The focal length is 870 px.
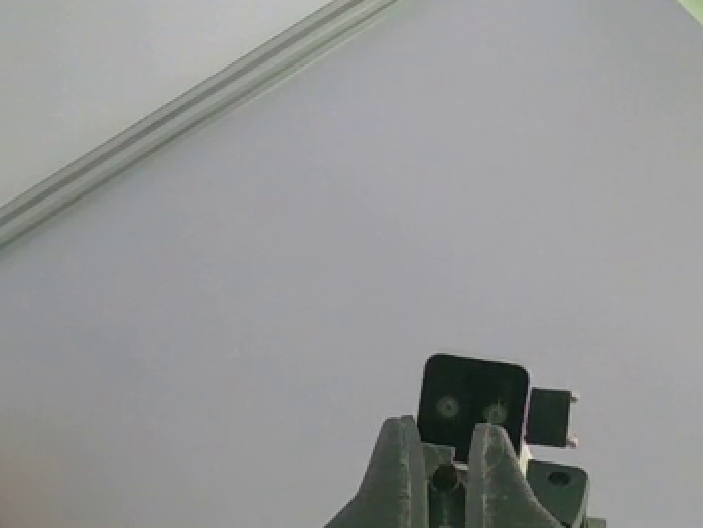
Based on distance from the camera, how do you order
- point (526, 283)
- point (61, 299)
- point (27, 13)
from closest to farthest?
point (27, 13) < point (526, 283) < point (61, 299)

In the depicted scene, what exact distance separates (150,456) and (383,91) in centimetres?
44.8

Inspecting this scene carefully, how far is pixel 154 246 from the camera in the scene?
0.946m

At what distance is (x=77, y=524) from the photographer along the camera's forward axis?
2.817ft

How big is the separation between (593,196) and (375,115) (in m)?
0.248

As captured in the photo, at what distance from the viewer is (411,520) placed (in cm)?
9.7

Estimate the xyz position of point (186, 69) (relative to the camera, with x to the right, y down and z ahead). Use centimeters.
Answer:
(-16.6, -19.9, 94.7)

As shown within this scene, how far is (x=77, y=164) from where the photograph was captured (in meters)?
0.968

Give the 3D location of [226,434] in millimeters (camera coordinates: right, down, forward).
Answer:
(-120, 169, 866)

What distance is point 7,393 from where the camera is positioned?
918 mm

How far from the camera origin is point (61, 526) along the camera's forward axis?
86.0 centimetres

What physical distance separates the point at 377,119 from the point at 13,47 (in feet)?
1.143

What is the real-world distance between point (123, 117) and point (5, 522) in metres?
0.423

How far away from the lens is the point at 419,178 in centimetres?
91.5

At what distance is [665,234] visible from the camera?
844mm

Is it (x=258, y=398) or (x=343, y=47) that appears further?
(x=343, y=47)

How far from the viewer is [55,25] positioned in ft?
2.671

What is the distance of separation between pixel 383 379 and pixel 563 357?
0.178 m

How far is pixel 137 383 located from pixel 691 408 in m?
0.547

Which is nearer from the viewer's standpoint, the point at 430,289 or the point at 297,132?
the point at 430,289

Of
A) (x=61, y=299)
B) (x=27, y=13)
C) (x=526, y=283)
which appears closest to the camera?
(x=27, y=13)

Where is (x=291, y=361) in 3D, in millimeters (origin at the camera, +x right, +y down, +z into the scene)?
(-57, 99, 879)

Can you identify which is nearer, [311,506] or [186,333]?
[311,506]
